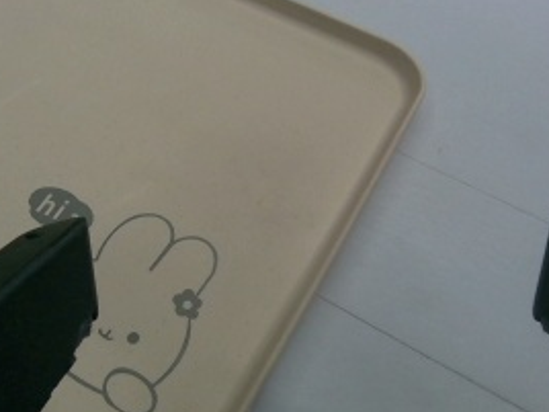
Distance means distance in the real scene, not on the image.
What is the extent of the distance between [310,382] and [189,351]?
0.161ft

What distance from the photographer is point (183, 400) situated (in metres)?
0.17

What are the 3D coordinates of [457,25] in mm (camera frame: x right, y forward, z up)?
(118, 287, 117)

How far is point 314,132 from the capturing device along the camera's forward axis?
0.764 feet

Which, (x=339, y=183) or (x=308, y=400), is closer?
(x=308, y=400)

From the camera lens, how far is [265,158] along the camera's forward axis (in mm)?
223

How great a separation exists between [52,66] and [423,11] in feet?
0.76

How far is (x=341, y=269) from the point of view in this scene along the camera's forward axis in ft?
0.65

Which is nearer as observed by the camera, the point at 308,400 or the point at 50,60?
the point at 308,400

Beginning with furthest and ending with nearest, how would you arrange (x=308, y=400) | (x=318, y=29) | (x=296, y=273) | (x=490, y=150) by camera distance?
1. (x=318, y=29)
2. (x=490, y=150)
3. (x=296, y=273)
4. (x=308, y=400)

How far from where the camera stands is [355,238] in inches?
8.17

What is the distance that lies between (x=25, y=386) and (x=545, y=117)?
280 millimetres

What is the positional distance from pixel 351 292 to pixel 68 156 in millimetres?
149

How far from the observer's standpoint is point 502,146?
0.24m

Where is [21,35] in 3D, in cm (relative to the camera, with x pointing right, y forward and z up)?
(-14.7, 25.5, 9.9)

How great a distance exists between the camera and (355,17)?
28.3 centimetres

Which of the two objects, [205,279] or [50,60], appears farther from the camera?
[50,60]

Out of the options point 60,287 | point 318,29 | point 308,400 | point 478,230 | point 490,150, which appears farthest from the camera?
point 318,29

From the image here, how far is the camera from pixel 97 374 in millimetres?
168

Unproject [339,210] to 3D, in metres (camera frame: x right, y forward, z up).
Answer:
(0.031, 0.212, -0.002)

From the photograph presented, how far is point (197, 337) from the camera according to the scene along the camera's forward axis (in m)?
0.18

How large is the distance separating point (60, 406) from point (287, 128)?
0.522ft

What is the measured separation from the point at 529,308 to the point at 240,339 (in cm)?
12.9
